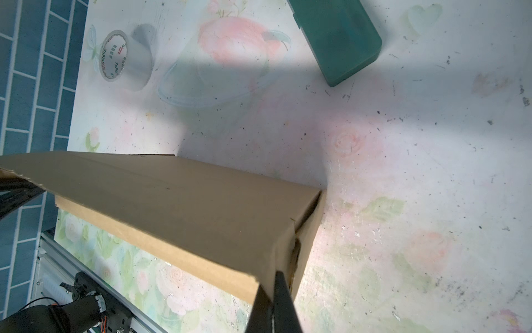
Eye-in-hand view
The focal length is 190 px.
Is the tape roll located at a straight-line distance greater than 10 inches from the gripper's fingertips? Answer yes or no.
yes
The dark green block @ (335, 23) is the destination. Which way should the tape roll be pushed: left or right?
right
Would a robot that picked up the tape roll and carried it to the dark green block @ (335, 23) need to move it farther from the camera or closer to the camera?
closer
